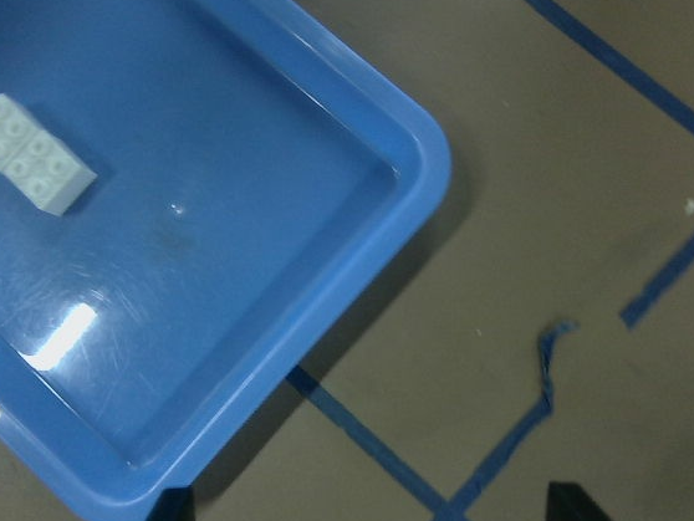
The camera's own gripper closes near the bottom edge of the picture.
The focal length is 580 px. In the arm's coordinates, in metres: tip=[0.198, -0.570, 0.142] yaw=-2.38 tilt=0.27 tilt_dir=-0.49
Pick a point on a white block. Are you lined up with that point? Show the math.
White block: at (5, 134)
Spot straight below the gripper: (373, 438)
Error right in the image ≈ -0.196 m
Error up in the image ≈ 0.167 m
Image right, in the arm's axes = (cos(yaw), sin(yaw)) = (cos(-2.38), sin(-2.38)) = (-0.724, -0.690)
Image up, in the arm's axes = (-sin(yaw), cos(yaw)) = (0.690, -0.724)
Move = error right · image right + error up · image up = -0.196 · (-0.724, -0.690) + 0.167 · (0.690, -0.724) = (0.257, 0.014) m
Target = tip + move = (0.198, -0.570) + (0.257, 0.014) = (0.455, -0.556) m
Length of the move = √(0.257² + 0.014²) = 0.257 m
Lined up (within 0.02 m)? 0.257 ≥ 0.02, so no
